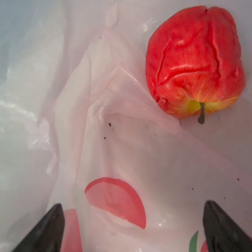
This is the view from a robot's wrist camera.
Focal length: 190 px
For a 10 centimetres opening, is the red apple @ (195, 64) narrow enough?
Answer: Yes
